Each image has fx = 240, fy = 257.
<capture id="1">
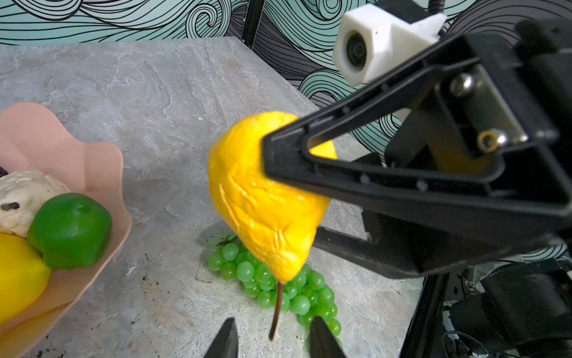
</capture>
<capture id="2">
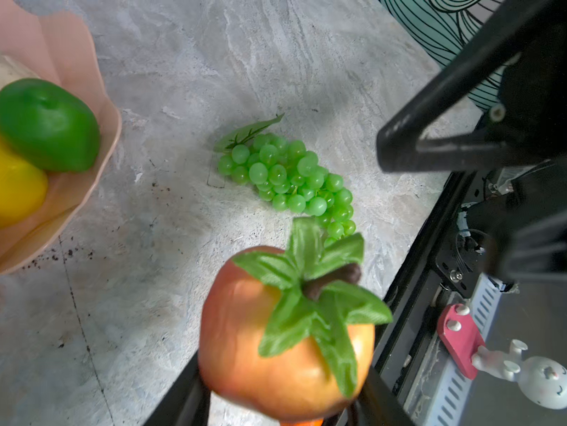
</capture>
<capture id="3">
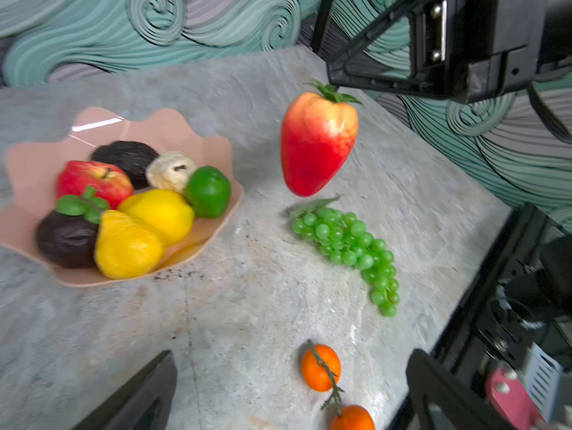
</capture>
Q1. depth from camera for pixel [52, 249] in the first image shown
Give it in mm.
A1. ~161 millimeters

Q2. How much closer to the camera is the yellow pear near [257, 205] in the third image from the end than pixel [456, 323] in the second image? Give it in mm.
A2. 185 millimeters

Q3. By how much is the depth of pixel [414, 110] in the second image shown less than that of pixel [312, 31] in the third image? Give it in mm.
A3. 704 millimeters

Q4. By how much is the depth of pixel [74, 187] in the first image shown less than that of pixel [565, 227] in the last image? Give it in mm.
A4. 279 millimeters

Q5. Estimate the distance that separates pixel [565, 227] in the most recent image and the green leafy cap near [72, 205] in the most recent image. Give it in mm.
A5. ~889 millimeters

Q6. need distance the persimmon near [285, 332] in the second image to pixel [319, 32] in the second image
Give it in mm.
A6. ~449 millimeters

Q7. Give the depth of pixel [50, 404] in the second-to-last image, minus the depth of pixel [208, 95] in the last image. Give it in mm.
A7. -348 millimeters

